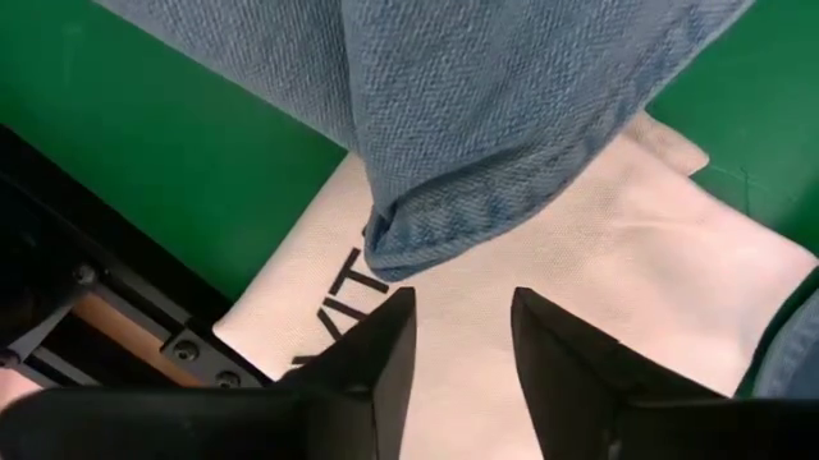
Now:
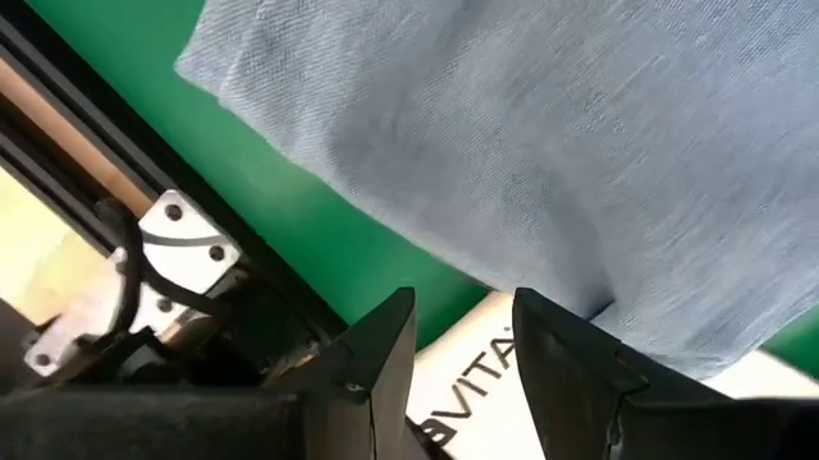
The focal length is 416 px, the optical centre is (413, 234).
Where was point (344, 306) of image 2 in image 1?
[148, 216]
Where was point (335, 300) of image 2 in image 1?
[132, 209]
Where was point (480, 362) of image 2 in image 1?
[353, 268]
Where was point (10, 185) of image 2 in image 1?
out of view
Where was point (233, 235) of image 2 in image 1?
out of view
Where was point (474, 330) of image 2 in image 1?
[335, 217]
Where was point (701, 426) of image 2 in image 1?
on the gripper
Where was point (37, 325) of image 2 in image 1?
out of view
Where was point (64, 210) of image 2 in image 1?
out of view
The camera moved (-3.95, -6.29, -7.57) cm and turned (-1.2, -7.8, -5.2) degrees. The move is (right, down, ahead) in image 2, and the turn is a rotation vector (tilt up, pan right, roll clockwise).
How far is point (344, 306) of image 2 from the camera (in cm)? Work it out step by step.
Same point in image 1: (148, 216)
Lens distortion: small
Without the rotation = (148, 216) rotated by (1.2, 7.8, 5.2) degrees = (224, 189)
Shift in x = 224 − 344 = -120 px
Pixels from centre = 224 − 413 = -189 px
Depth = (focal length × move right − pixels from centre × move ahead) ÷ shift = (416 × (-3.95) − (-189) × (-7.57)) ÷ (-120) = (-1643.2 − 1430.73) ÷ (-120) = -3073.93 ÷ (-120) = 25.6 cm
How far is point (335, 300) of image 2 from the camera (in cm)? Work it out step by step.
Same point in image 1: (132, 209)
Lens distortion: small
Without the rotation = (132, 209) rotated by (1.2, 7.8, 5.2) degrees = (211, 181)
Shift in x = 211 − 335 = -124 px
Pixels from centre = 211 − 413 = -202 px
Depth = (focal length × move right − pixels from centre × move ahead) ÷ shift = (416 × (-3.95) − (-202) × (-7.57)) ÷ (-124) = (-1643.2 − 1529.14) ÷ (-124) = -3172.34 ÷ (-124) = 25.6 cm
